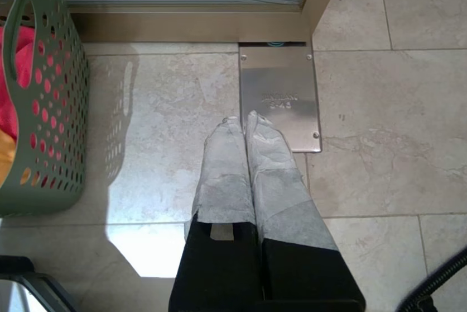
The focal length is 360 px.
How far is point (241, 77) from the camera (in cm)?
72.5
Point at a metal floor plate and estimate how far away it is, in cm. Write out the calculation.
Position in the image: (279, 89)
Edge pixels: (239, 98), (317, 97)
Apparent size = √((317 − 239)² + (98 − 97)²) = 78 px
Actual size ≈ 15.6 cm
Depth = focal length × actual size ÷ apparent size = 360 × 15.6 ÷ 78 = 72.0 cm
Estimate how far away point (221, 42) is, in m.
0.748
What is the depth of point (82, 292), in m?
0.633
